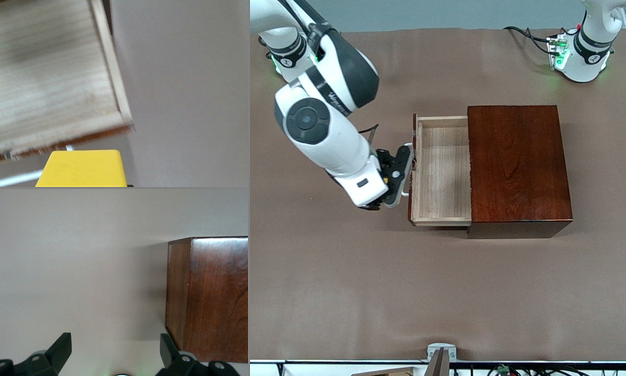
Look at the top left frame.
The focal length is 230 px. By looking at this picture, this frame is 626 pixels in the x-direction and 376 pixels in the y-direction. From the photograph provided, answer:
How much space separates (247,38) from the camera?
440 millimetres

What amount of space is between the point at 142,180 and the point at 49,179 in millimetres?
316

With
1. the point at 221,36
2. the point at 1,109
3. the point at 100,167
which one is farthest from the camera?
the point at 221,36

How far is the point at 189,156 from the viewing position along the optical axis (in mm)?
417

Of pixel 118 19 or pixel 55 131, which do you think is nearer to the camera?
pixel 55 131

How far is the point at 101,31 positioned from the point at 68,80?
0.252ft

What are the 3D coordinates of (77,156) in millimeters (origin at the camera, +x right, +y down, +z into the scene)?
(-33, 44, 156)

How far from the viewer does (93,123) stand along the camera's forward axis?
26.7 cm

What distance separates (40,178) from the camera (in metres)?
0.126

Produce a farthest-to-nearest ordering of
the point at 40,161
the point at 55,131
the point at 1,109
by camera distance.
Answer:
the point at 40,161
the point at 1,109
the point at 55,131

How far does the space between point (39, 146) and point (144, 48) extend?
0.275 metres

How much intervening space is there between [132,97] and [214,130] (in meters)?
0.159

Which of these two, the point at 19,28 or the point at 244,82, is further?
the point at 244,82

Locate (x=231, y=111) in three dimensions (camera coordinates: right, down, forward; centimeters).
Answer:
(19.1, 3.3, 42.6)

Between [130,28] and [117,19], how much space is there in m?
0.029

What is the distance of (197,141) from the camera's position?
16.54 inches

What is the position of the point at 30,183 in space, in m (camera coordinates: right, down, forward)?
(-0.180, 0.173, 0.409)

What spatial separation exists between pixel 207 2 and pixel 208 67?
119mm

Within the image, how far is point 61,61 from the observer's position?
1.012 ft

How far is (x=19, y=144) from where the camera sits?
0.249 m

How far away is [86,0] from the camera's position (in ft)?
1.020

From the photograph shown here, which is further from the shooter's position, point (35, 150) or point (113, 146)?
point (113, 146)

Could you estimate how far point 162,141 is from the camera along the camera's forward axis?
1.377 feet
